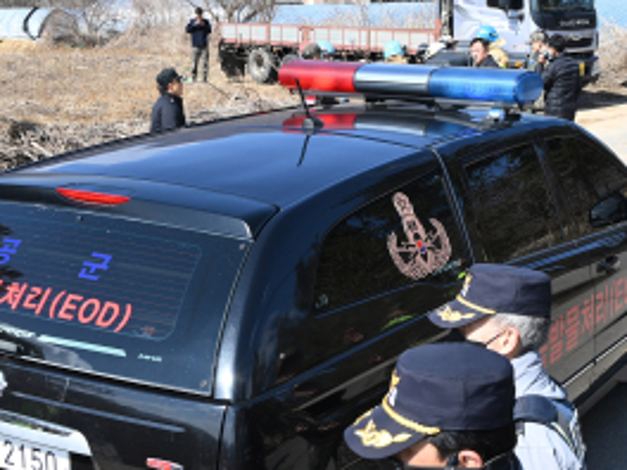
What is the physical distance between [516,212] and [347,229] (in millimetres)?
1201

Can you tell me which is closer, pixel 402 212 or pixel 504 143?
pixel 402 212

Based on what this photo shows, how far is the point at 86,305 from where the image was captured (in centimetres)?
295

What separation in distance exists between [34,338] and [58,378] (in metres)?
0.18

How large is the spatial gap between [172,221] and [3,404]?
28.0 inches

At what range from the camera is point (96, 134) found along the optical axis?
1354 cm

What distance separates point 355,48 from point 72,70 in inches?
318

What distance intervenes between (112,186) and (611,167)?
292 cm

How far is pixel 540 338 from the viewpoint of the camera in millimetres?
2711

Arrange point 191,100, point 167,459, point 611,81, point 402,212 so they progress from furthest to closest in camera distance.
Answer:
point 611,81 → point 191,100 → point 402,212 → point 167,459

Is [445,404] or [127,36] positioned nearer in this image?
[445,404]

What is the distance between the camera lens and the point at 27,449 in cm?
292

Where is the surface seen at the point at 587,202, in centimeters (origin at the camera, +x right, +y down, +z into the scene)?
(140, -17, 473)

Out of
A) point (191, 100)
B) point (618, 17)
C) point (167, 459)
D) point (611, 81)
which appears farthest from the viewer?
point (618, 17)

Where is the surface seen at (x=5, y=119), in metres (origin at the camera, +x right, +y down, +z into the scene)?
(-4.64, -1.76, 15.75)

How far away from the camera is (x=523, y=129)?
14.7 feet

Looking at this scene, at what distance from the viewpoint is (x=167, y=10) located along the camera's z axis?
38.8m

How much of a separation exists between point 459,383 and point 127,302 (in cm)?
145

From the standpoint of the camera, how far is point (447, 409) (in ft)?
5.57

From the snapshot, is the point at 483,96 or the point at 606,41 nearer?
the point at 483,96

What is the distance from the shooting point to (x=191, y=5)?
38.6m

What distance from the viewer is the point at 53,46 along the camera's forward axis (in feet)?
128

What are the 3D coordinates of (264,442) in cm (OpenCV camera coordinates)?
(-13, 57, 264)
